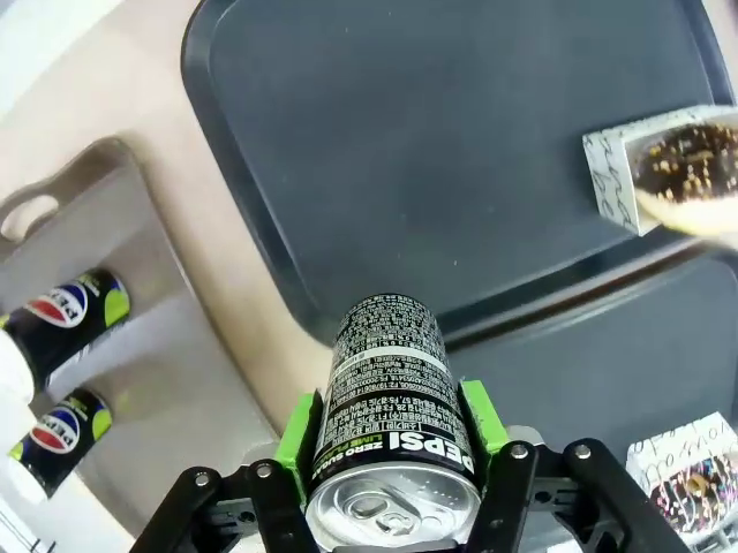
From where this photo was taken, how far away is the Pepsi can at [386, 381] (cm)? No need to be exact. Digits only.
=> 13
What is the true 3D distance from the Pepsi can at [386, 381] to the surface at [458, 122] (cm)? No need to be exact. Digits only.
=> 16
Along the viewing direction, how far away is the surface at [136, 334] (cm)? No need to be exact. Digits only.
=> 30
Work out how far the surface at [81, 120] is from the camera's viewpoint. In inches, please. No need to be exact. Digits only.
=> 10
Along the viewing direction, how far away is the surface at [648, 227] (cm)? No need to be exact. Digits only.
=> 18
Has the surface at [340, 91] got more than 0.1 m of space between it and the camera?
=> yes
